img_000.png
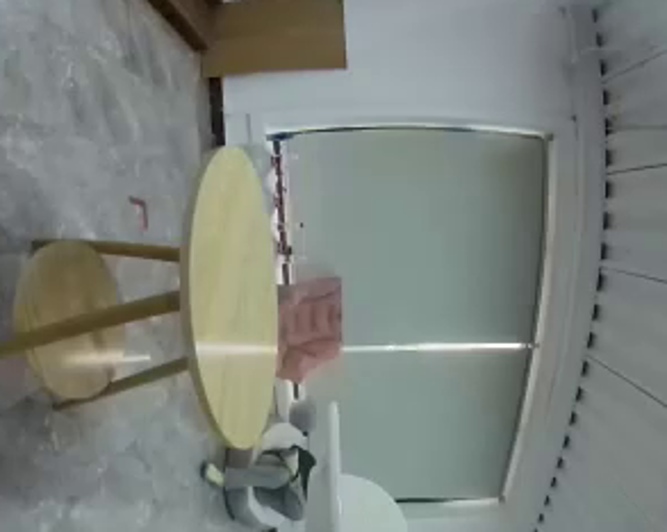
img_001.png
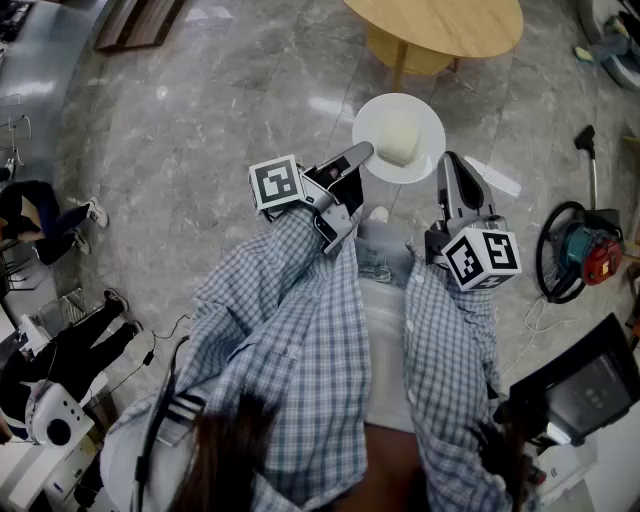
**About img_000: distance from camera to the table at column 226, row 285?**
53.6 centimetres

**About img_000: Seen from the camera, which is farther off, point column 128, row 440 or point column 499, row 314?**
point column 499, row 314

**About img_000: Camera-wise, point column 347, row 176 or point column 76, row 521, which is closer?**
point column 76, row 521

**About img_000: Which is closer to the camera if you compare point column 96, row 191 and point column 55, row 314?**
point column 55, row 314

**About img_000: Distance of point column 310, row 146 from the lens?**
261.9 centimetres

